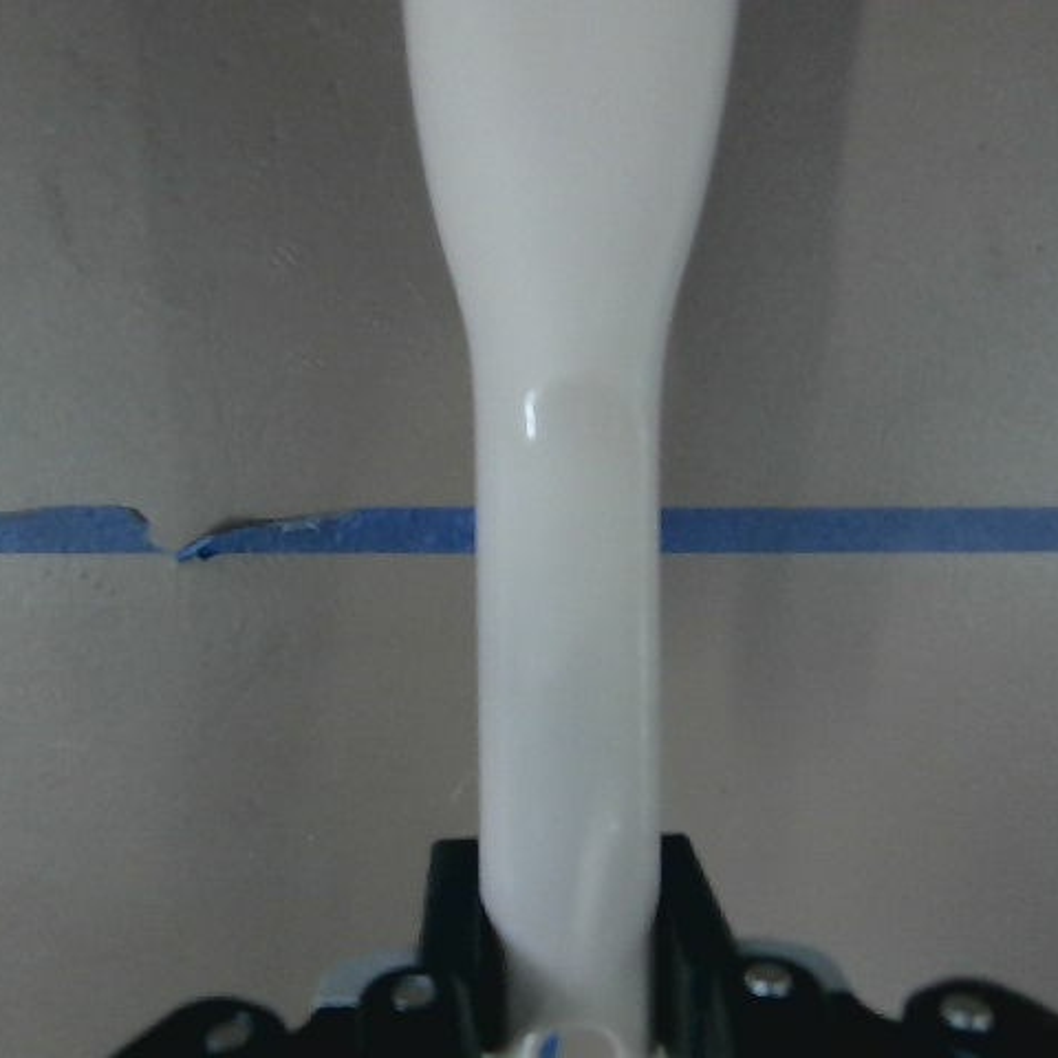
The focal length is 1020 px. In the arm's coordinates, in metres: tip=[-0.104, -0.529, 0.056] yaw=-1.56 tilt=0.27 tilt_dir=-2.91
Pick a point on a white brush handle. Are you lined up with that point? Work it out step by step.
White brush handle: at (569, 111)
Spot straight below the gripper: (559, 900)
Gap right in the image ≈ 0.001 m
Gap up in the image ≈ 0.114 m
Image right, in the arm's axes = (cos(yaw), sin(yaw)) = (cos(-1.56), sin(-1.56)) = (0.011, -1.000)
Image up, in the arm's axes = (-sin(yaw), cos(yaw)) = (1.000, 0.011)
Move = gap right × image right + gap up × image up = 0.001 × (0.011, -1.000) + 0.114 × (1.000, 0.011) = (0.114, 0.000) m
Target = tip + move = (-0.104, -0.529) + (0.114, 0.000) = (0.010, -0.529) m
Length of the move = √(0.114² + 0.000²) = 0.114 m
Lined up (within 0.02 m)? 0.114 ≥ 0.02, so no
